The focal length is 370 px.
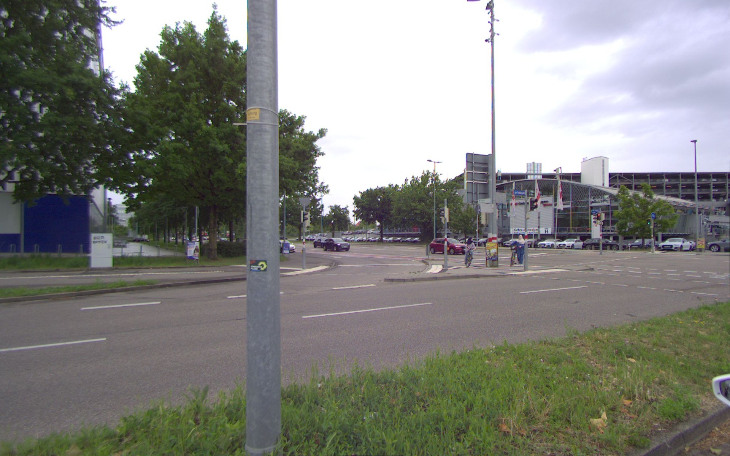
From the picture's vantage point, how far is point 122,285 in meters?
11.2

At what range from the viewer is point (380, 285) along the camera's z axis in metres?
11.2

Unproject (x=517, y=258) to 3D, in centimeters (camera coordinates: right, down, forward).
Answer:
(828, 147, 2069)

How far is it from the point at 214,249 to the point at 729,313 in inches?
1030

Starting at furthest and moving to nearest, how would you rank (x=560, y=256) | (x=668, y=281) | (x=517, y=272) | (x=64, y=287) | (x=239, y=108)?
(x=560, y=256) → (x=517, y=272) → (x=668, y=281) → (x=64, y=287) → (x=239, y=108)

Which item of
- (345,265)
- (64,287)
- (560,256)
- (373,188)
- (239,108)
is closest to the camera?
(239,108)

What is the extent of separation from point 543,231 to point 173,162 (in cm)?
6243

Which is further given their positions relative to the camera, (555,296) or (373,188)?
(373,188)

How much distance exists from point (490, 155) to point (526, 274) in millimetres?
8423

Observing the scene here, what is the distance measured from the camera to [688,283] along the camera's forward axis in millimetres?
11659

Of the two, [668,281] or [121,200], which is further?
[121,200]

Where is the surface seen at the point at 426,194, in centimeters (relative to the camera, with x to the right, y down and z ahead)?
(994, -594, 6361)

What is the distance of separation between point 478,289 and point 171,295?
797 cm

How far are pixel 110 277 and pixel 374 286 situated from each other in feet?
28.2

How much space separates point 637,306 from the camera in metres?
7.67

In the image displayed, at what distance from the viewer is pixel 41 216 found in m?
30.1

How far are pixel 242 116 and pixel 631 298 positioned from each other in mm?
9724

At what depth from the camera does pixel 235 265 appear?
18957mm

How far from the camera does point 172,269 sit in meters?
16.0

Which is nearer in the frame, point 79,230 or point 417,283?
point 417,283

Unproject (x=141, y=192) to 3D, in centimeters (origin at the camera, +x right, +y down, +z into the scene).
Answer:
(-1349, -220, 2228)

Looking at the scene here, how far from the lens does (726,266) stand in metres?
17.4

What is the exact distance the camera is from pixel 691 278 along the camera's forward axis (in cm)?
1311
